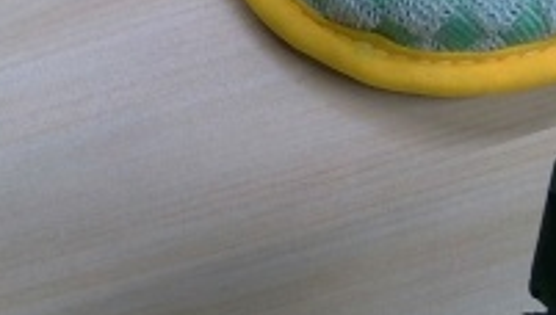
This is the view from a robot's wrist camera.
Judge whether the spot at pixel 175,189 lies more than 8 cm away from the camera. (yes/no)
yes
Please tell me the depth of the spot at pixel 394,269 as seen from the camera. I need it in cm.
roughly 14.8 cm
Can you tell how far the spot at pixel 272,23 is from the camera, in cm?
roughly 15.3 cm
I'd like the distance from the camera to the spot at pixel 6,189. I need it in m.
roughly 0.140 m
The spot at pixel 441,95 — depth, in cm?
roughly 15.0 cm
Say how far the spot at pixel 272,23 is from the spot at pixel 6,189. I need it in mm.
roughly 79 mm
